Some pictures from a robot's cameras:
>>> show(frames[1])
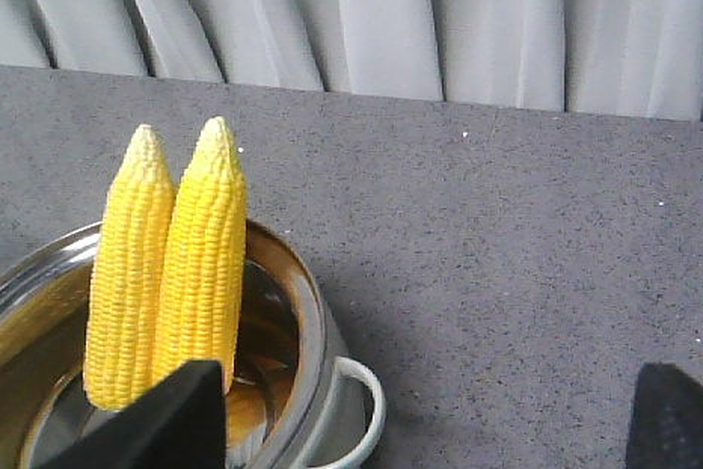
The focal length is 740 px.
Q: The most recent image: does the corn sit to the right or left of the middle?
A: left
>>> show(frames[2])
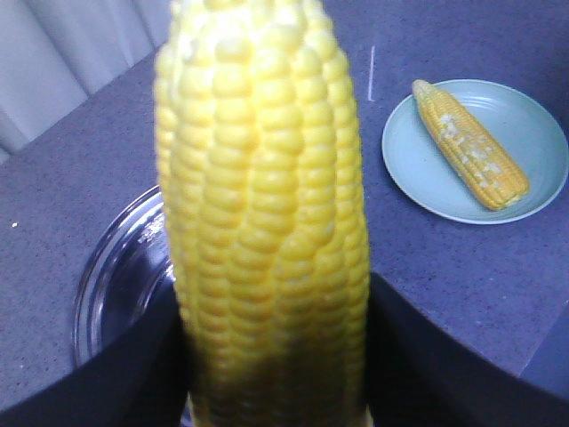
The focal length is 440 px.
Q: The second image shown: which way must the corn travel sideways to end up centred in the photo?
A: left
